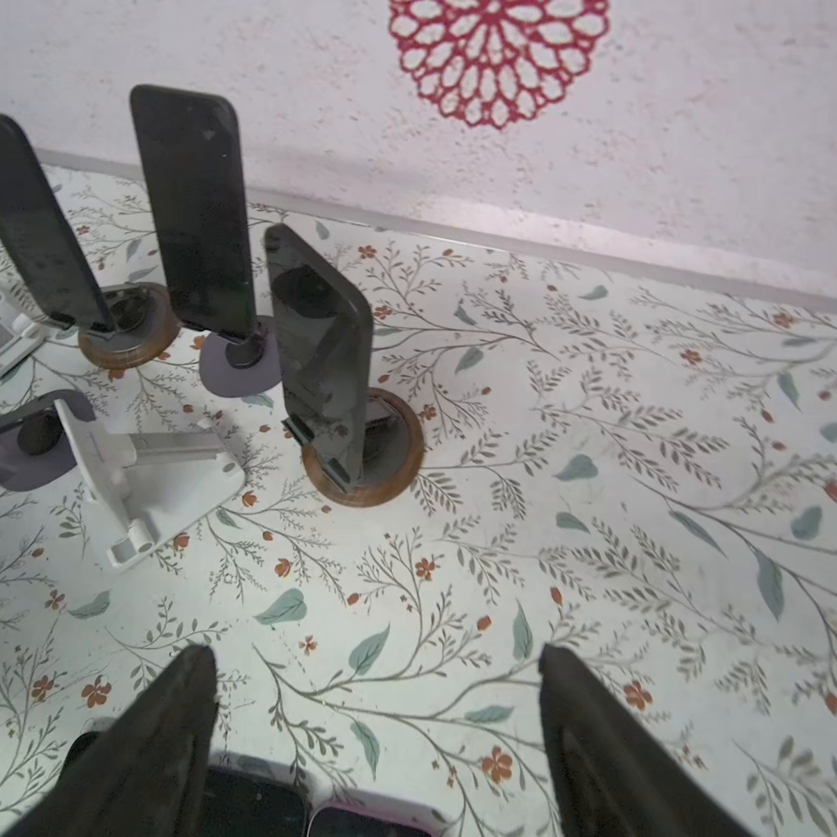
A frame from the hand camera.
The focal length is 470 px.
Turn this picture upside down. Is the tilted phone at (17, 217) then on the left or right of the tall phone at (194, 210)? right
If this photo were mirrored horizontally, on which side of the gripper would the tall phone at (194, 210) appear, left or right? right
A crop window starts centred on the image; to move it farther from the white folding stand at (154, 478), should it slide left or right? right
